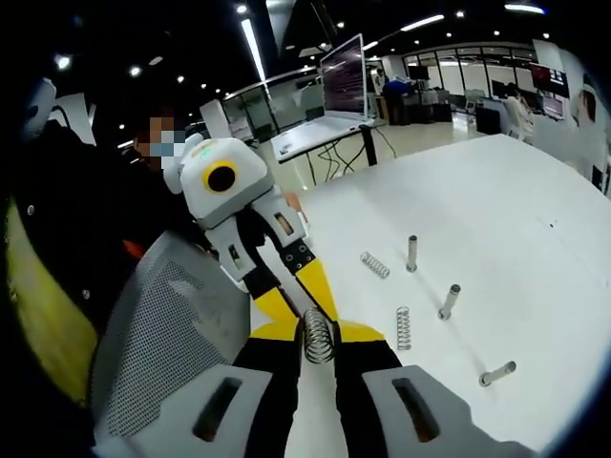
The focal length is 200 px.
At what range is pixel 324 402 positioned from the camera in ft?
0.523

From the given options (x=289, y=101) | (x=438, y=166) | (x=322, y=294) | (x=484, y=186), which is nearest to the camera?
(x=322, y=294)

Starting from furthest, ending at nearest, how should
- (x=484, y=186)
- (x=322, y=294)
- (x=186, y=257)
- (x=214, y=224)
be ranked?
(x=484, y=186) > (x=186, y=257) > (x=214, y=224) > (x=322, y=294)

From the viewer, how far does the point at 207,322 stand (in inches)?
9.08

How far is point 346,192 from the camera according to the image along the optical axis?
492 millimetres

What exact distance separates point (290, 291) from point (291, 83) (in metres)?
5.954

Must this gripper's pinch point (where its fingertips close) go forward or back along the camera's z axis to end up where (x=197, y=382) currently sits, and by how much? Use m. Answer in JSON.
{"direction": "back", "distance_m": 0.081}

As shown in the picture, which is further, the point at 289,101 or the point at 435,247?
the point at 289,101

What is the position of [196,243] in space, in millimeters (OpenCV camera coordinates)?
(-188, 17, 286)

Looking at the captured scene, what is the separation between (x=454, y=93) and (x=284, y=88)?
4761 mm

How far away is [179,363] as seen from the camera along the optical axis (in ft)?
0.523

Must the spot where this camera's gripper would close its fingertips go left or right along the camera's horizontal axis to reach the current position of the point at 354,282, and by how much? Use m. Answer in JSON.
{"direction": "right", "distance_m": 0.055}

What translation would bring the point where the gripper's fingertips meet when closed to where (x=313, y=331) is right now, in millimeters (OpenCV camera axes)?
(-4, 0, -10)

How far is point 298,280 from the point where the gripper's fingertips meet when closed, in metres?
0.036

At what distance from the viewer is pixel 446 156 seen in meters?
0.502

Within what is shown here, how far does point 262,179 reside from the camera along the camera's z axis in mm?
164

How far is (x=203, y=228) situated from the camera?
0.165 meters

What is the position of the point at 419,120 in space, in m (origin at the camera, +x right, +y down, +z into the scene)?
(2.505, -2.658, 3.759)

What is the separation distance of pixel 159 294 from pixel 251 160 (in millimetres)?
204

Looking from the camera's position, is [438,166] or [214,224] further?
[438,166]

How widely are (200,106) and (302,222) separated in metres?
6.333

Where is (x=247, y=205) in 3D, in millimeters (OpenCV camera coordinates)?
(-59, -25, 175)

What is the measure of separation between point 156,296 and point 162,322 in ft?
0.112

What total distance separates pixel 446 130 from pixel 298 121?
3.827 metres

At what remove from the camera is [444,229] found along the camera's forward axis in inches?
11.65

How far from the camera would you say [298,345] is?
0.080m
